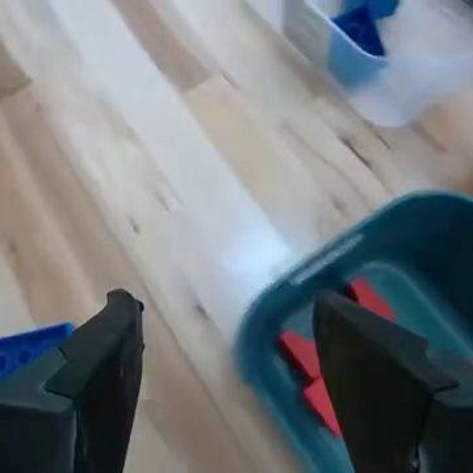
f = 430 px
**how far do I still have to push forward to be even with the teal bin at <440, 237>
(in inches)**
4.9 inches

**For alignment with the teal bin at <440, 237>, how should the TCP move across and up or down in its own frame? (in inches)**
right 5.1 inches and down 1.0 inches

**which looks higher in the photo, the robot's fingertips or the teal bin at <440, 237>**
the teal bin at <440, 237>

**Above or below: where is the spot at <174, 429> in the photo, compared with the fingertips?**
below

